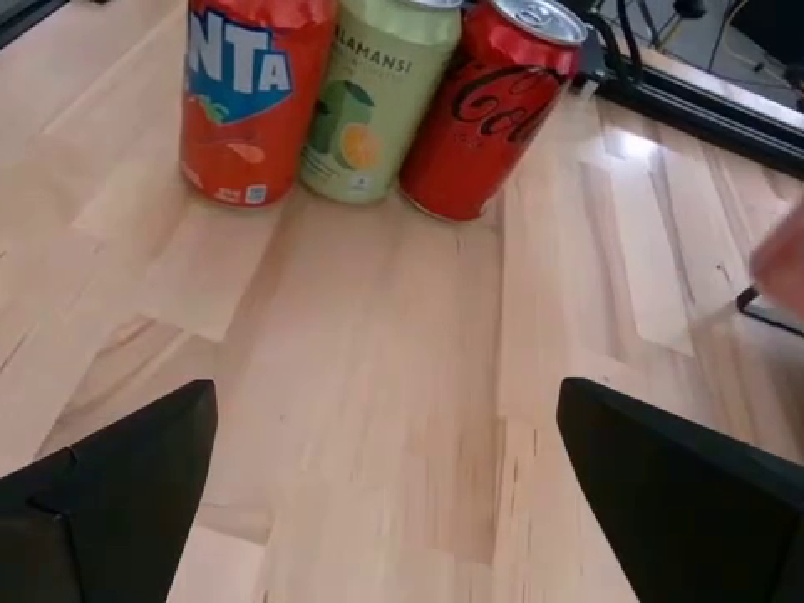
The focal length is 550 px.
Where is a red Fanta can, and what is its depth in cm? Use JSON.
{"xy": [258, 41], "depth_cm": 22.4}
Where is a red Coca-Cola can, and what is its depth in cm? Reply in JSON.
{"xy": [508, 76], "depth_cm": 26.9}
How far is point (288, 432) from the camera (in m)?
0.235
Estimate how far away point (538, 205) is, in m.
0.392
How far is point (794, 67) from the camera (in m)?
3.289
